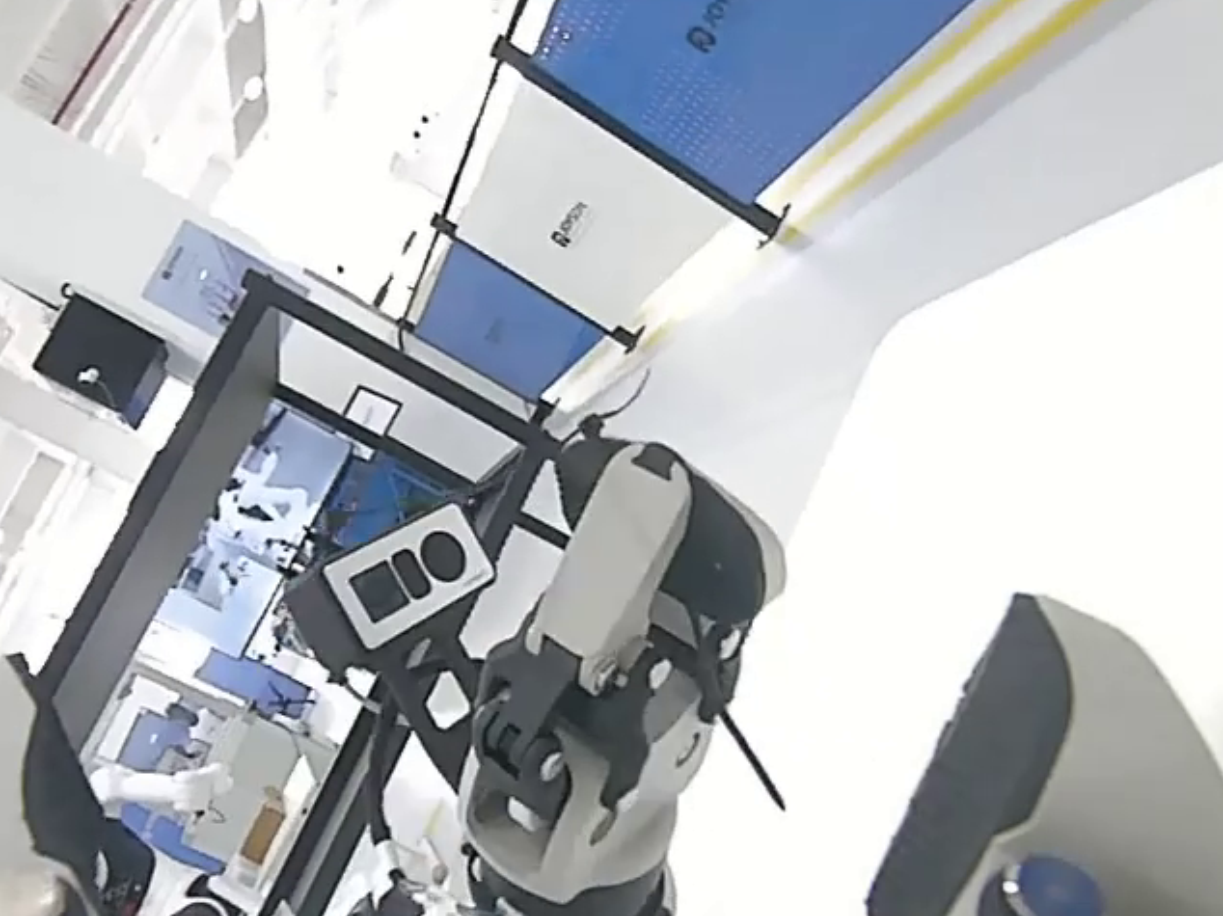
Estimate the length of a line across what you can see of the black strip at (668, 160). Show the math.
True span ≈ 105.3 cm
Opposite edges: (494, 44), (775, 231)
Span in pixels = √((775 - 494)² + (231 - 44)²) = 338 px
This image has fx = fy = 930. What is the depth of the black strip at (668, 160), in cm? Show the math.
Depth = focal length × true span / span in pixels = 930 × 105.3 / 338 = 289.7 cm
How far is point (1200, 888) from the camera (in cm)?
7.6
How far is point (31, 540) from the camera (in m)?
4.710
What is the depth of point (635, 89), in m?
2.720
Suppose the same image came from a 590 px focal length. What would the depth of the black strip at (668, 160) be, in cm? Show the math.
Depth = focal length × true span / span in pixels = 590 × 105.3 / 338 = 183.8 cm
